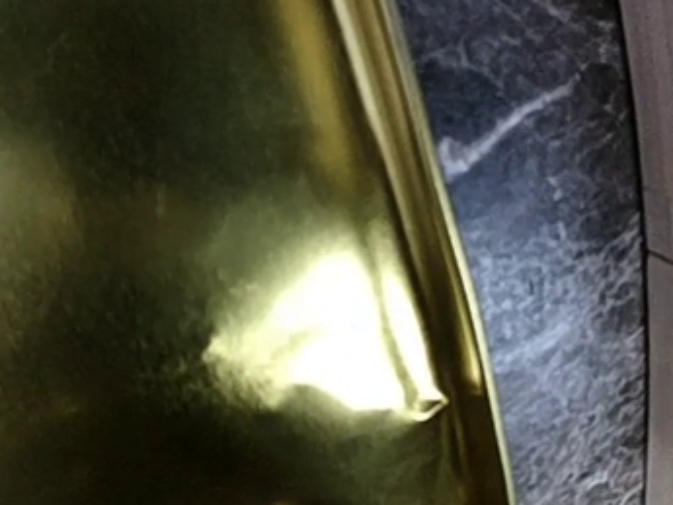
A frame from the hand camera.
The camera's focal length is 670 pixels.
Prompt: the depth at the spot at (205, 338)?
A: 5.1 cm B: 7.8 cm
Response: B

Prompt: Estimate how far from the lens the spot at (309, 309) is.
A: 8.0 cm B: 17.0 cm
Response: A

Prompt: how far away is the spot at (215, 373) from the camera in this shot
A: 17.6 cm B: 8.0 cm
Response: B

